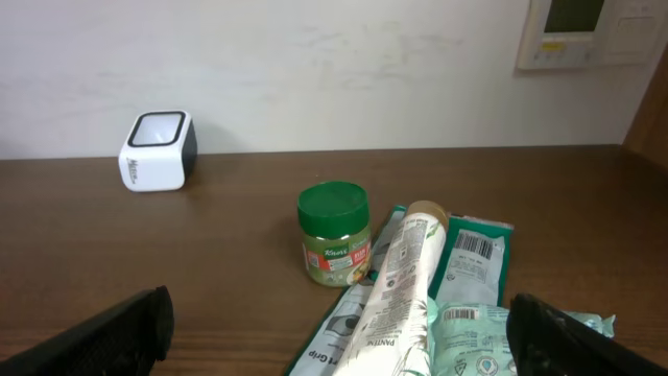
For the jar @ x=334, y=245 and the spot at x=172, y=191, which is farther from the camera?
The spot at x=172, y=191.
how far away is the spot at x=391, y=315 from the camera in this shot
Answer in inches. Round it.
Approximately 10 in.
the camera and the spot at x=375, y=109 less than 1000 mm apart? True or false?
True.
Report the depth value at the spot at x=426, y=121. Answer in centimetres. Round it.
Approximately 60 cm.
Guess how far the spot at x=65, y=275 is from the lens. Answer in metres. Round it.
Approximately 0.34 m.
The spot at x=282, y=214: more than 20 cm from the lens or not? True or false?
True.
